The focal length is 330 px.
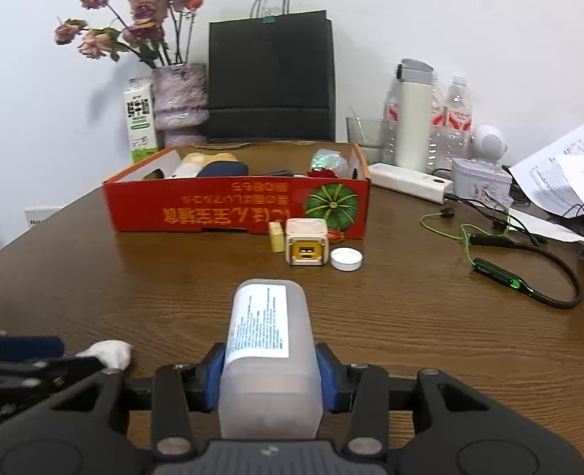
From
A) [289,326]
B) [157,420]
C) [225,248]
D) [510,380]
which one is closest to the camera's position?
[157,420]

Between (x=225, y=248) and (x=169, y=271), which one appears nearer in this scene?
(x=169, y=271)

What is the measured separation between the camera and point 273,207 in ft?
1.181

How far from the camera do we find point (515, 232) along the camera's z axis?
0.394m

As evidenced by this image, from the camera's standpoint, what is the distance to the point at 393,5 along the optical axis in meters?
0.553

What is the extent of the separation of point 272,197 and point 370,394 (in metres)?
0.295

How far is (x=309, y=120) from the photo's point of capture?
0.608m

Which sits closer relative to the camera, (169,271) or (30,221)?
(169,271)

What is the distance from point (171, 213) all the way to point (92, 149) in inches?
28.74

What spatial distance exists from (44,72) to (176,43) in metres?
0.652

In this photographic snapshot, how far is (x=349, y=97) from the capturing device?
0.675m

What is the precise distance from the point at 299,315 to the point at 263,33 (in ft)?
2.031

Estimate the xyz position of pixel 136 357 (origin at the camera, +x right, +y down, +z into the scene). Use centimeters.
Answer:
(-11.3, 8.5, 20.6)

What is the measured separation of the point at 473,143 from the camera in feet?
2.000

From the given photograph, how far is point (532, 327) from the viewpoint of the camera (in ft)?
0.738

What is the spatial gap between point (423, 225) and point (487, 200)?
0.182 meters

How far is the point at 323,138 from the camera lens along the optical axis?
61.8 centimetres

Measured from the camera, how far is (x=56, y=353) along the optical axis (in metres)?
0.152

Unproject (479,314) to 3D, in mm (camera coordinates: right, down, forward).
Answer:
(166, 63, 247)

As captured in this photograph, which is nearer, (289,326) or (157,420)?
(157,420)

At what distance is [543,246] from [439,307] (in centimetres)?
25.5

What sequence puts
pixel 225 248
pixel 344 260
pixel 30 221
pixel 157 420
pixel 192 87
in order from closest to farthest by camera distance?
pixel 157 420 < pixel 344 260 < pixel 225 248 < pixel 192 87 < pixel 30 221

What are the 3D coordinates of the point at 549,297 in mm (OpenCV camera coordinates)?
(278, 54, 263)
